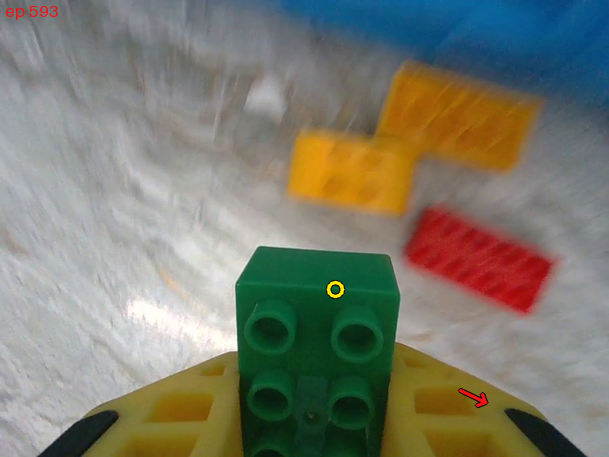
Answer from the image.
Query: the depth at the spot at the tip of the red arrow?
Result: 6.5 centimeters
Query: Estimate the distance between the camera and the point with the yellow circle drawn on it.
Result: 6.8 centimeters
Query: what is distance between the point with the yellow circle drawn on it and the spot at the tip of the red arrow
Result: 3.3 centimeters
